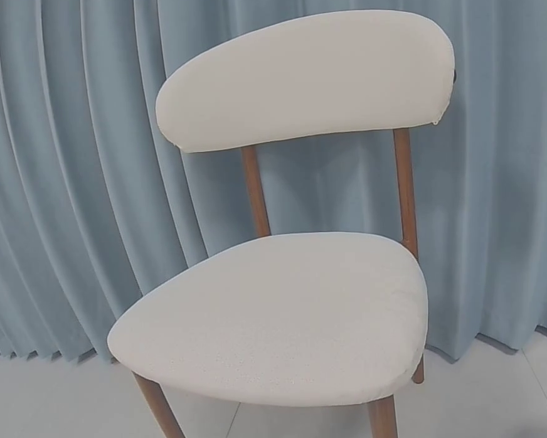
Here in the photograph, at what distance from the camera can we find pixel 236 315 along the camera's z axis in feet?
1.217

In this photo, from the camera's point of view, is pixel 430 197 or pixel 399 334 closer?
pixel 399 334

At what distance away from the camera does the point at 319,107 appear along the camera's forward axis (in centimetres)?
52.7

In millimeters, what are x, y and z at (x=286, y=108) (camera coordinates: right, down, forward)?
(15, -180, 550)

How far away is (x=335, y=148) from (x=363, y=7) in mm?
278

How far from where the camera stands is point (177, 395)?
2.852 ft

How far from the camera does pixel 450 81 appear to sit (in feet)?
1.237

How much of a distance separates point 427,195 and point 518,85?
30.0 cm

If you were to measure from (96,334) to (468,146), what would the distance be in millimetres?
1140

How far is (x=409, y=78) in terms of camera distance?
0.419 m

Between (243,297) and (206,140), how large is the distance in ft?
1.013

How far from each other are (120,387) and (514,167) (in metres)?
1.242

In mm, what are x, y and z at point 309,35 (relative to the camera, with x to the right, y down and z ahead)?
(38, -277, 483)

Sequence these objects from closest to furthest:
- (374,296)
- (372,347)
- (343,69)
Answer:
1. (372,347)
2. (374,296)
3. (343,69)

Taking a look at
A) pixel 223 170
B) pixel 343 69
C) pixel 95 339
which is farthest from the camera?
pixel 95 339

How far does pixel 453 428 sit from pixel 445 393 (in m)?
0.107

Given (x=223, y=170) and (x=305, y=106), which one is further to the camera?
(x=223, y=170)

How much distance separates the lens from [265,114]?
566 mm

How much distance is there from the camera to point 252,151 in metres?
0.659

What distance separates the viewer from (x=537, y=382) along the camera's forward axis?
54.2 centimetres

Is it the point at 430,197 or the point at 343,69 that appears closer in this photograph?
the point at 343,69

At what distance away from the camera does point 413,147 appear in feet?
2.085

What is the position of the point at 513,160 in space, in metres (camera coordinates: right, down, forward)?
(0.480, -0.150, 0.565)
